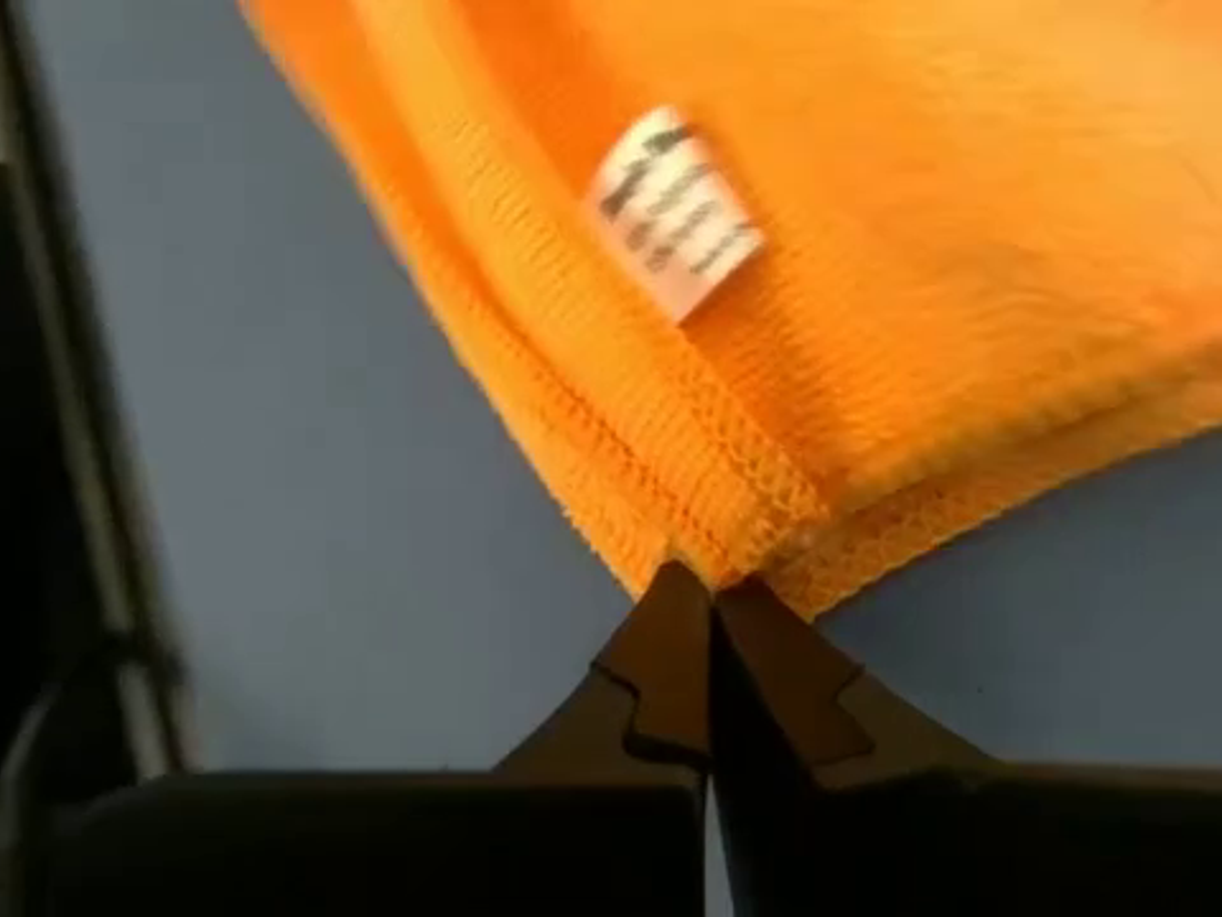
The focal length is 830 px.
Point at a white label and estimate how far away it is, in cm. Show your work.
Position in the image: (681, 210)
Endpoints: (616, 146), (725, 278)
Apparent size = √((725 − 616)² + (278 − 146)²) = 171 px
Actual size ≈ 2.3 cm
Distance from the camera = focal length × actual size / apparent size = 830 × 2.3 / 171 = 11.2 cm
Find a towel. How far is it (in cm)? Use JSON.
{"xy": [1019, 284], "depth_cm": 9.2}
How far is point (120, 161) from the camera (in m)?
0.170
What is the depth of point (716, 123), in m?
0.106
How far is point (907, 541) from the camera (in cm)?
10.2
